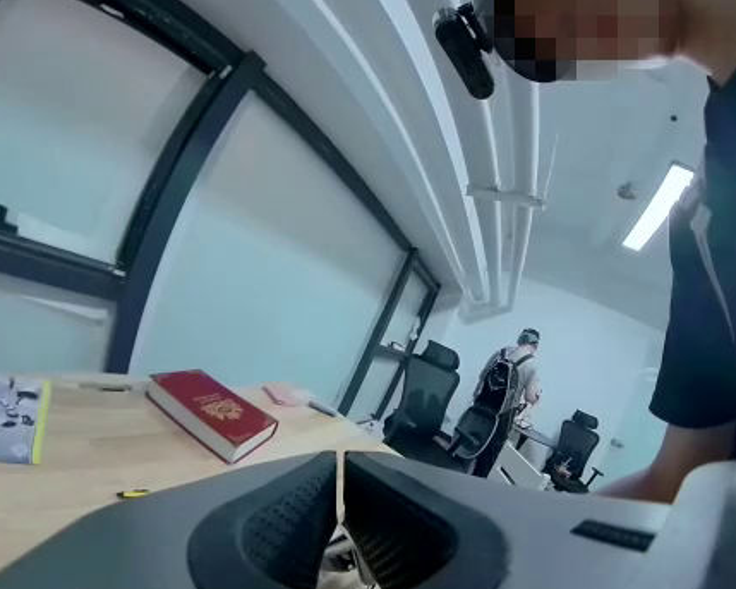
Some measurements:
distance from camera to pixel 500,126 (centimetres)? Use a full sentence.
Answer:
Pixel 500,126 sits 101.4 centimetres from the camera.
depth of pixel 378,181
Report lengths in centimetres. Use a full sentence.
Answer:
Measured from the camera, pixel 378,181 is 139.1 centimetres away.
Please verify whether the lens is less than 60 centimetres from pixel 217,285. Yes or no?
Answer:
No
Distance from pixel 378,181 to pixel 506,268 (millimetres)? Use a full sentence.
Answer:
Measured point to point, pixel 506,268 and pixel 378,181 are 1782 millimetres apart.
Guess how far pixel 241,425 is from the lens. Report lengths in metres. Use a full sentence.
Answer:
The range from the camera to pixel 241,425 is 0.455 metres.
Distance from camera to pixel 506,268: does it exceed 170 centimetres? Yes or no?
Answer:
Yes
